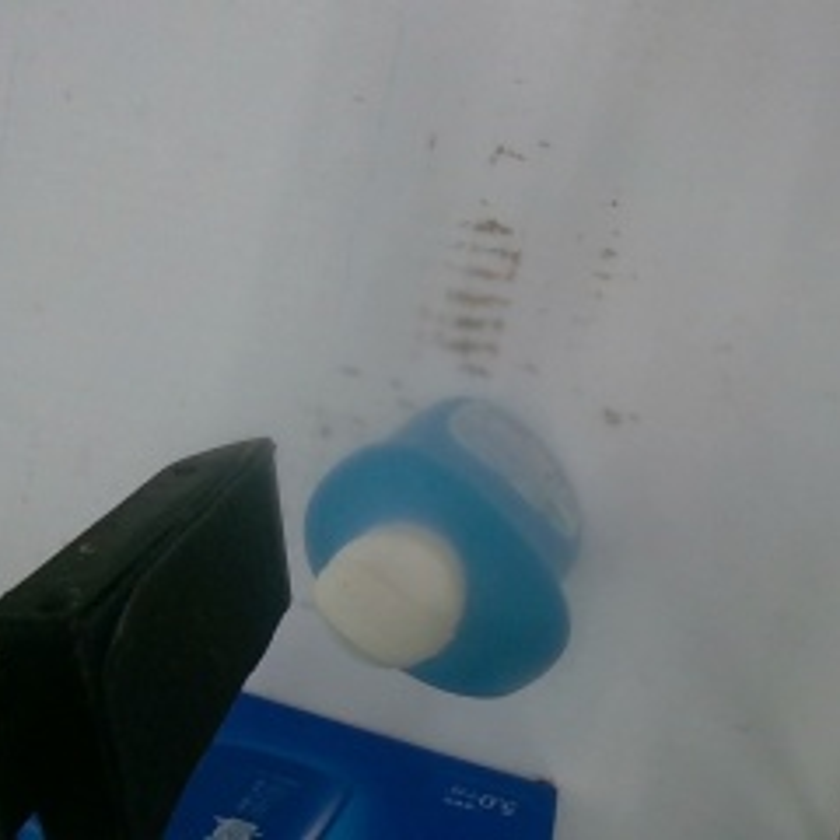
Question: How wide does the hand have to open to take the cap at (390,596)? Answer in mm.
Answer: about 30 mm

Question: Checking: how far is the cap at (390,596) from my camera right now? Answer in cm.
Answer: about 17.1 cm

